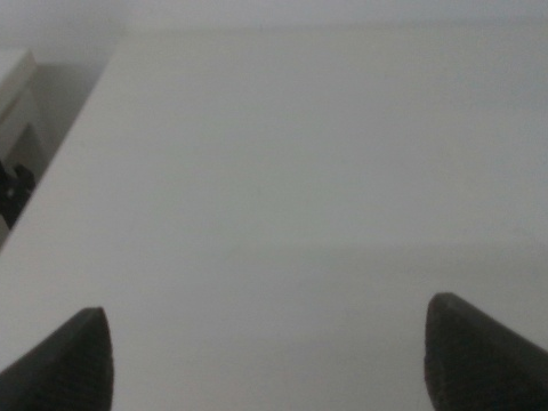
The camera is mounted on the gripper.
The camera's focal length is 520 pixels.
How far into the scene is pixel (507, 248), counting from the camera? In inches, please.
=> I'd estimate 12.2 inches.
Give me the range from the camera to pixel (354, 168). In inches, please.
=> It's about 15.0 inches away.
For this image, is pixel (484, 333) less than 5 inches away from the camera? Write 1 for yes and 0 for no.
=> 1
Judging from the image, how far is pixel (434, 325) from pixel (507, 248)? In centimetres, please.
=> It comes to 22.3 centimetres.
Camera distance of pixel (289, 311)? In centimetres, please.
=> Roughly 28.3 centimetres.
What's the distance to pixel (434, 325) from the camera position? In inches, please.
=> Roughly 4.5 inches.
